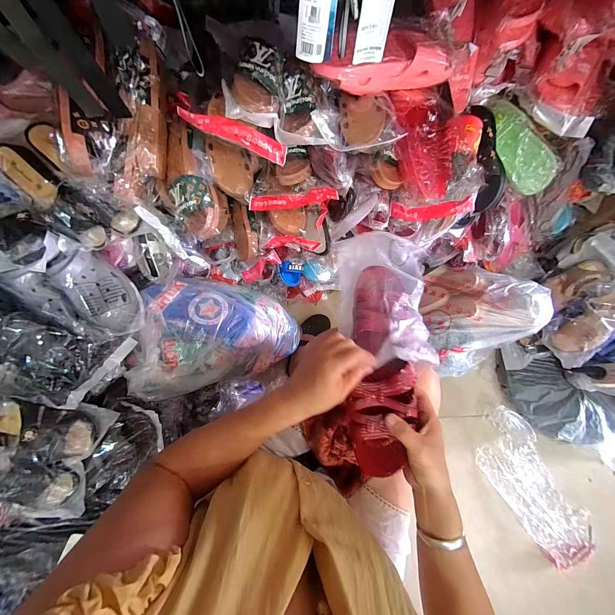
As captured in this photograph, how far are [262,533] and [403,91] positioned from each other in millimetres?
764

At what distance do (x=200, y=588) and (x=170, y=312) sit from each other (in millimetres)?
535

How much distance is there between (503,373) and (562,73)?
83.1 centimetres

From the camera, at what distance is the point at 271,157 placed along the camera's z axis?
51.5 cm

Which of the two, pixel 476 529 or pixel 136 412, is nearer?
pixel 136 412

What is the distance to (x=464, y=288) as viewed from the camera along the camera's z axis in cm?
76.6

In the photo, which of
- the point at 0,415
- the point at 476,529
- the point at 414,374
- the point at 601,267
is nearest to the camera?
the point at 414,374

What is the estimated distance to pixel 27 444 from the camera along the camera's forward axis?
18.45 inches

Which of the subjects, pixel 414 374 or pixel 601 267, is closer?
pixel 414 374

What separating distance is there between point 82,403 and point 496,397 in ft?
3.778

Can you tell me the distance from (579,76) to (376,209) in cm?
57.5

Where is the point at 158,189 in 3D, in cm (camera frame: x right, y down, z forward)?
(-32.8, -25.8, 58.2)

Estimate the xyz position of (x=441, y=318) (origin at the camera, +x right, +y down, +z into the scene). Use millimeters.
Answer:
(393, 32, 779)

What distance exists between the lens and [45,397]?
1.606 feet

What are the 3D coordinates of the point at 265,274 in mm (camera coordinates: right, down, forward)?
(-122, -97, 774)

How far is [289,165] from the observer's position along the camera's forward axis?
1.900 ft

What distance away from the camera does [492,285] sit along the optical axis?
29.87 inches

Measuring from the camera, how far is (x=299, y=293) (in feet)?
3.174

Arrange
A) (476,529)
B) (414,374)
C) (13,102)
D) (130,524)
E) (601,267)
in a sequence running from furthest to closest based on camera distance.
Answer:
(476,529) → (601,267) → (13,102) → (414,374) → (130,524)

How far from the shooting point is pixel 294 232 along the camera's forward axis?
0.623 meters

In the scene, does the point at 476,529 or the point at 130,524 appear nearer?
the point at 130,524

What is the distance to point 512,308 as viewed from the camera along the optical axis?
2.393 feet

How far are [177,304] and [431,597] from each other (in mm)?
666
